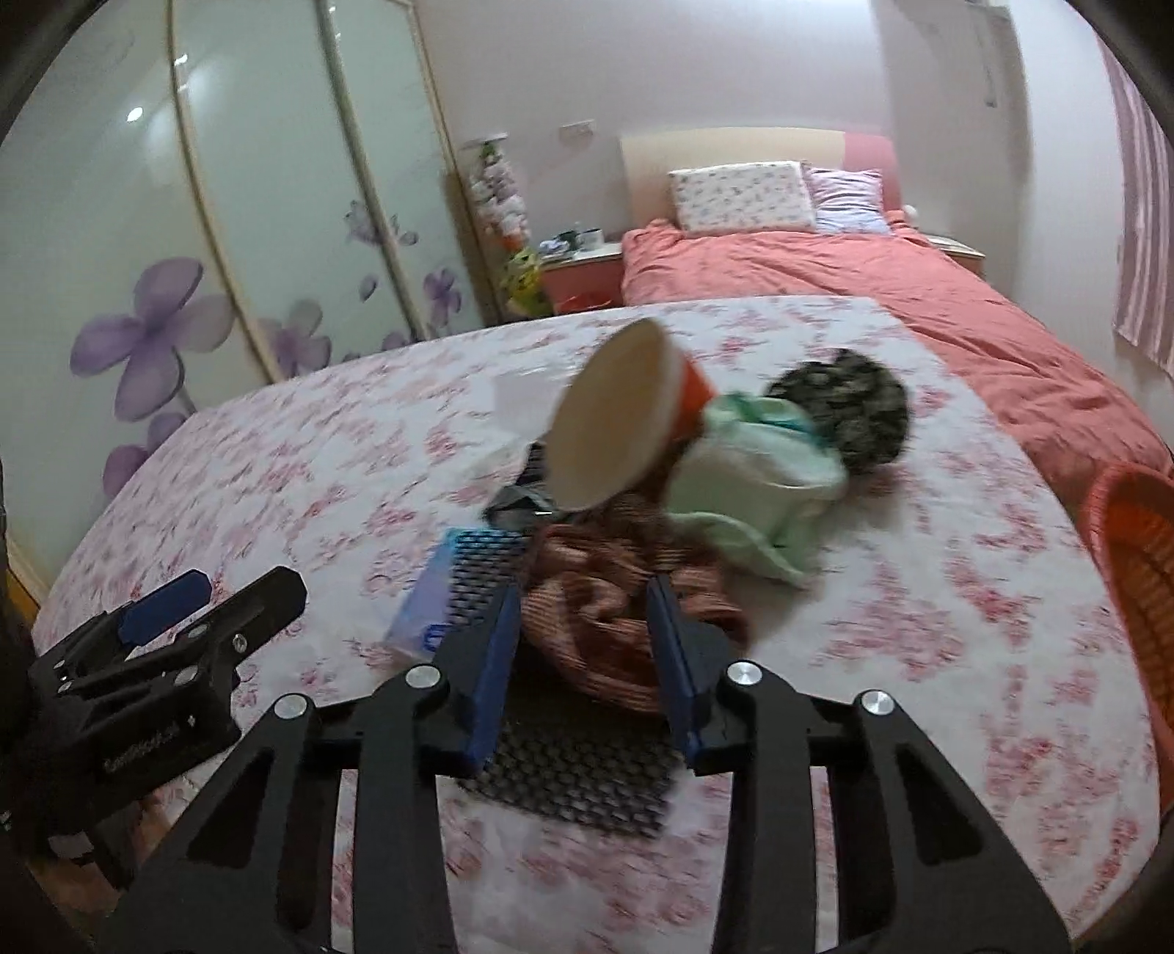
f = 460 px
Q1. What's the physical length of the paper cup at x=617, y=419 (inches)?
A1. 3in, roughly.

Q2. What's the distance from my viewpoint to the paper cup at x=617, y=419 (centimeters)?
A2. Roughly 18cm from the viewpoint.

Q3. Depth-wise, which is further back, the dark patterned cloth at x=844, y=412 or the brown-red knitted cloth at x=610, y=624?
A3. The dark patterned cloth lies farther out.

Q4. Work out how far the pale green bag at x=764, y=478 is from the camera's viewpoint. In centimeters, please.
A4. That's 17cm.

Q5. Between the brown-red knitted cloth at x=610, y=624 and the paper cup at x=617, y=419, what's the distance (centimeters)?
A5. Approximately 8cm.

